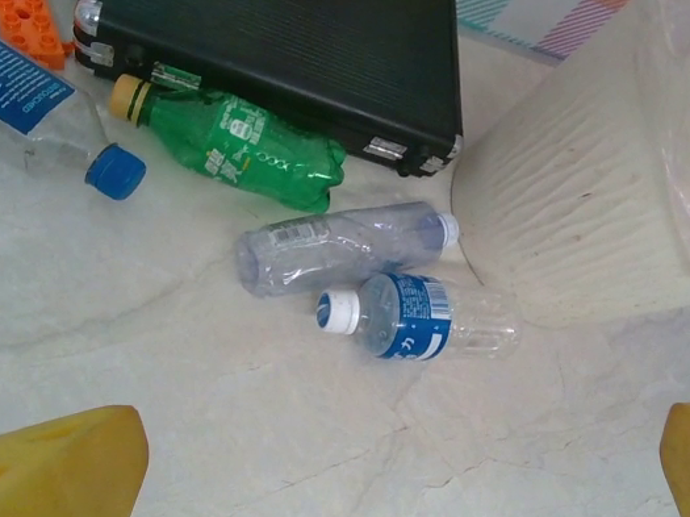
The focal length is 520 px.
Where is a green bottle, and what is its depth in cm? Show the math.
Position in the image: (255, 155)
Edges: (112, 92), (339, 183)
Size in the image = √((339 - 112)² + (183 - 92)²) = 245 px
Real size ≈ 16.0 cm
Distance from the camera = focal length × real size / size in the image = 520 × 16.0 / 245 = 34.0 cm
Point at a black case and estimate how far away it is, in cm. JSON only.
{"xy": [276, 26], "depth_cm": 38.6}
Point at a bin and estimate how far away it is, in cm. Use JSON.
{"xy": [577, 225], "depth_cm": 37.3}
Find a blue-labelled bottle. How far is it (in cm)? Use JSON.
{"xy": [419, 319], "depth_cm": 36.2}
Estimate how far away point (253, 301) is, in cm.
37.0
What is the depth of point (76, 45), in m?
0.335
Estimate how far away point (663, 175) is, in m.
0.309
